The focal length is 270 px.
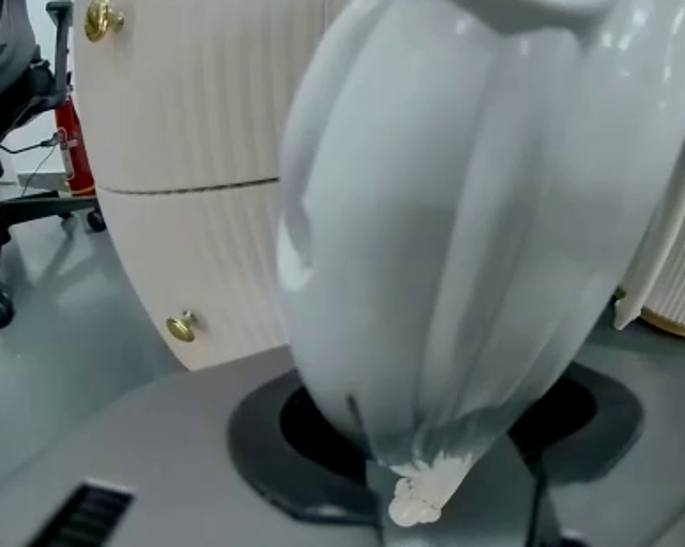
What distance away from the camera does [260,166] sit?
0.289m

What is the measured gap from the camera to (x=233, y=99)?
0.248m

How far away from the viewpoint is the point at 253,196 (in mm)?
317

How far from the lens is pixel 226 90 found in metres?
0.243

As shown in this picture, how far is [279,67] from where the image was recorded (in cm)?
21.8

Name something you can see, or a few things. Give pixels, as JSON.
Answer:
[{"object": "cabinet", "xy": [200, 103]}]
